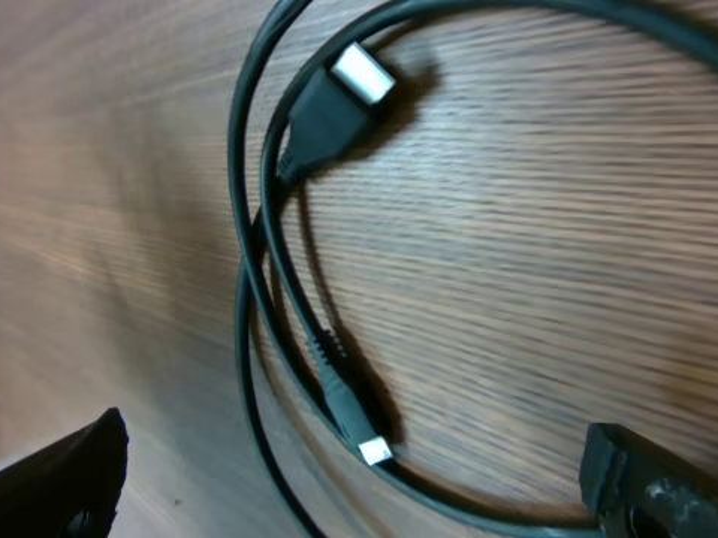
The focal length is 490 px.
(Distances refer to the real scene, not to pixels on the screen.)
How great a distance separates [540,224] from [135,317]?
0.746ft

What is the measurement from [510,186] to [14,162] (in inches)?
14.91

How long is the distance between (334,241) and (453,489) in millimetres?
84

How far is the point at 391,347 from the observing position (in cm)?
15.0

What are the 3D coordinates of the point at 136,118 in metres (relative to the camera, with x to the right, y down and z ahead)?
(-0.103, -0.070, 0.224)

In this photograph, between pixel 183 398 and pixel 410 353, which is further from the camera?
pixel 183 398

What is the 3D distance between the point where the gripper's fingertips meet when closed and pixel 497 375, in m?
0.049

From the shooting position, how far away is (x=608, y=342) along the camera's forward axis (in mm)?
108

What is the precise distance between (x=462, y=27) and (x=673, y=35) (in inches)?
1.80

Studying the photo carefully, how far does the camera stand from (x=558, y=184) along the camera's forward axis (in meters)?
0.108

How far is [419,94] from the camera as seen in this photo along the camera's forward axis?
4.98 inches

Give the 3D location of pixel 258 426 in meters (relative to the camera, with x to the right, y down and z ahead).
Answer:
(-0.042, 0.066, 0.203)

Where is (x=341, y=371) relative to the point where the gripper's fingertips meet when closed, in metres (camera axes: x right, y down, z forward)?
(-0.006, -0.001, 0.064)

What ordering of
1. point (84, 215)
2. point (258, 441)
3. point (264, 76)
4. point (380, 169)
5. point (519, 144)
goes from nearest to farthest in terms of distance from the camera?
1. point (519, 144)
2. point (380, 169)
3. point (264, 76)
4. point (258, 441)
5. point (84, 215)

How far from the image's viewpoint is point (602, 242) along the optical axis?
0.105 metres

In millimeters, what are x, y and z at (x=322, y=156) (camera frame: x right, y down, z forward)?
(-11, -33, 142)

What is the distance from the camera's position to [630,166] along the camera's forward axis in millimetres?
98

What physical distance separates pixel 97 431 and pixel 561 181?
10.6 cm

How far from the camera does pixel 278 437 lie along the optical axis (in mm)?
198

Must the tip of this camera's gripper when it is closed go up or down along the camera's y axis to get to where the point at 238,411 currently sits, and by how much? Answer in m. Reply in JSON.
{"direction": "down", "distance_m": 0.029}

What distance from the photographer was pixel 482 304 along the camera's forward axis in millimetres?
126

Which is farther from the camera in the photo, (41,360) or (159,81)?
(41,360)

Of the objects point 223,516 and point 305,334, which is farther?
point 223,516

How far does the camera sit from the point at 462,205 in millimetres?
124

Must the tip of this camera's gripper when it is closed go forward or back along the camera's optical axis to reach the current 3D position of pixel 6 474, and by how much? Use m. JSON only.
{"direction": "back", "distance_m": 0.026}

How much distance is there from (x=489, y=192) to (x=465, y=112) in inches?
0.80

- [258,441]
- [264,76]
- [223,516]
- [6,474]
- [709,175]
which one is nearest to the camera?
[6,474]
